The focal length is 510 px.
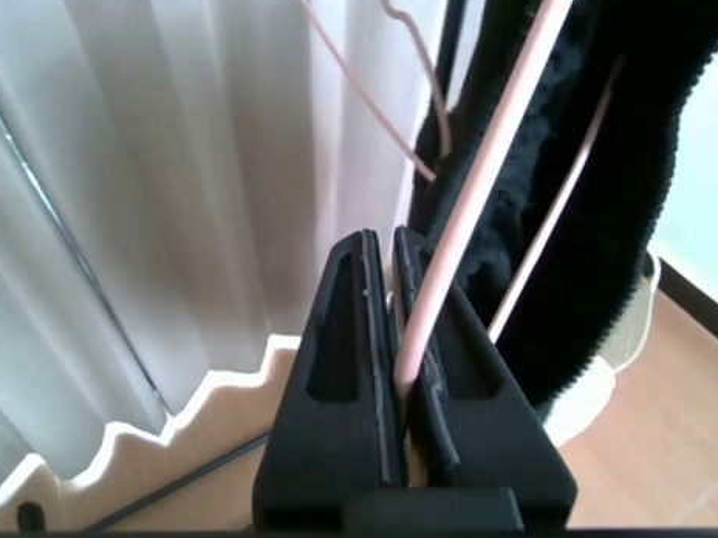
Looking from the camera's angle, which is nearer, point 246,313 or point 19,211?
point 19,211

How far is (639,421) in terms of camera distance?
1301 mm

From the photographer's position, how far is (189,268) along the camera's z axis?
1.00 meters

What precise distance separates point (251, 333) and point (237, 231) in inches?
13.35

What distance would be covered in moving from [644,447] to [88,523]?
1.31 m

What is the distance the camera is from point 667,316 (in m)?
1.55

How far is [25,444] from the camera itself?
104.5cm

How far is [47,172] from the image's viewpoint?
70.5cm

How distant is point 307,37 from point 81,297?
58.9 centimetres

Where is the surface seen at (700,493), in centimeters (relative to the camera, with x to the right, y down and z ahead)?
(79.6, 52.6, 118.4)

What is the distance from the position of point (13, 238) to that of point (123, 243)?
0.17 metres

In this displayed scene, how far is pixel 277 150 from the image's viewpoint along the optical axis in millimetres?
912

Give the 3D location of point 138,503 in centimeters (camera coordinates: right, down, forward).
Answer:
(-49.5, 52.7, 111.3)

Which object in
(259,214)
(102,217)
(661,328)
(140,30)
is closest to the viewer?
(140,30)

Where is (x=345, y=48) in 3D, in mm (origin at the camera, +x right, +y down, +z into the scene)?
(-21, -362, 828)

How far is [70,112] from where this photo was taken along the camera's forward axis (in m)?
0.67

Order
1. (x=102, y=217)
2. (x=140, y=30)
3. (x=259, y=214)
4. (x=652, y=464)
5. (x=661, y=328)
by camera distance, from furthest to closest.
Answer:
(x=661, y=328)
(x=652, y=464)
(x=259, y=214)
(x=102, y=217)
(x=140, y=30)

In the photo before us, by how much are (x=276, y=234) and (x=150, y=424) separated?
0.56m

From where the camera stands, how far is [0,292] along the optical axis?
2.611 ft

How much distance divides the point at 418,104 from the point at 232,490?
0.94m

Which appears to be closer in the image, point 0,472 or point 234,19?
point 234,19

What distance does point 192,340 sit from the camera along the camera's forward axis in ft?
3.84

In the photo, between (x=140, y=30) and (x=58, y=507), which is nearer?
(x=140, y=30)
